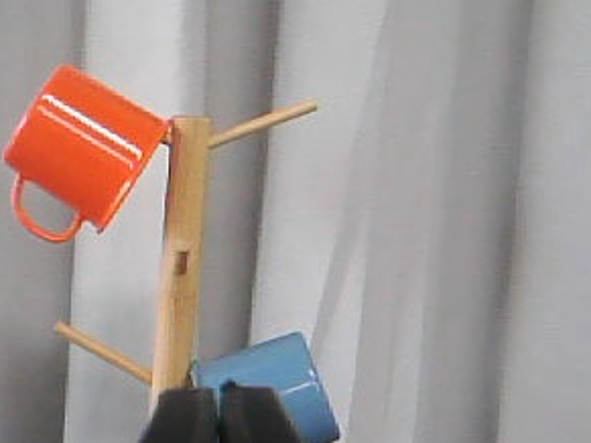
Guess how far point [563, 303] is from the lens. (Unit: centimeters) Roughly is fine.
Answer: 71 cm
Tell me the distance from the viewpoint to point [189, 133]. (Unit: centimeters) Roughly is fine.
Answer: 54 cm
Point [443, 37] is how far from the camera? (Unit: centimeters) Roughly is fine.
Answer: 67 cm
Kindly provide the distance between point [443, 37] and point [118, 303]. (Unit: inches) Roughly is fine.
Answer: 12 in
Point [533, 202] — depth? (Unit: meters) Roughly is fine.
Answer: 0.70 m
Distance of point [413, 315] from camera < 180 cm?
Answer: yes
